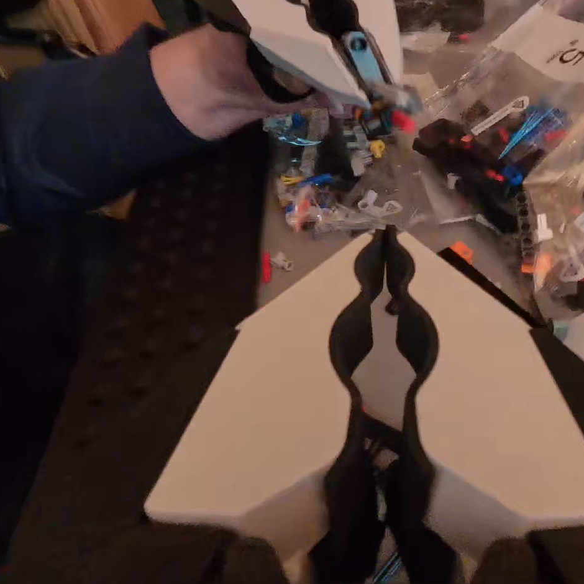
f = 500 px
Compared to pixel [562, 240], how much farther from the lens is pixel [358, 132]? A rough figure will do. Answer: approximately 14 centimeters
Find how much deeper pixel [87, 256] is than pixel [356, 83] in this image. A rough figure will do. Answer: approximately 35 centimeters
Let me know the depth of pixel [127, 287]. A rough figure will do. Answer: approximately 32 centimeters
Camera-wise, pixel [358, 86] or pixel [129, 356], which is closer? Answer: pixel [358, 86]
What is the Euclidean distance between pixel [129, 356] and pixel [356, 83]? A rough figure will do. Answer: approximately 18 centimeters
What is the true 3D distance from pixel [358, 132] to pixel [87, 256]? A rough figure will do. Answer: approximately 30 centimeters
